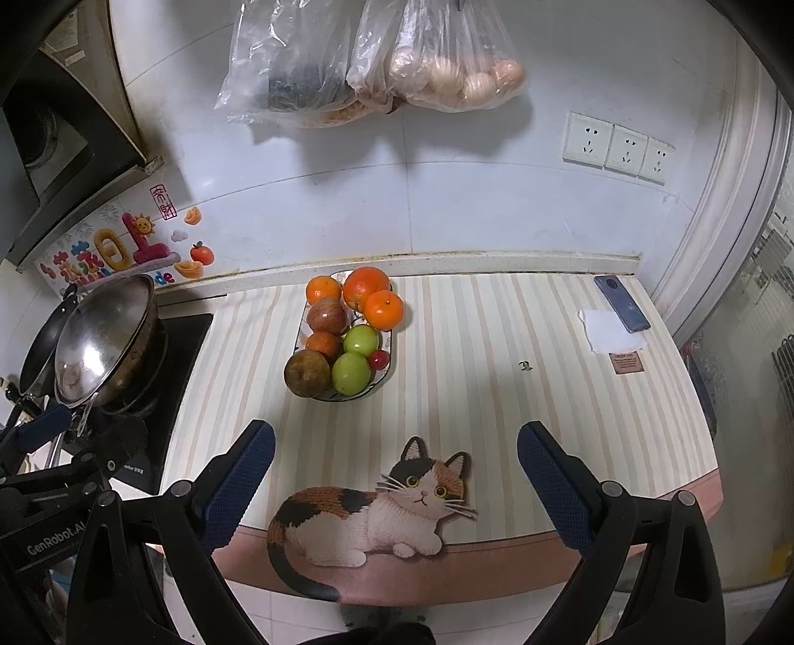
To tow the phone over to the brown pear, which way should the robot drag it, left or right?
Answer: left
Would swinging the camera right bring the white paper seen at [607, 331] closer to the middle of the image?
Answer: yes
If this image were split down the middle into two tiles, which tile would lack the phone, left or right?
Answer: left
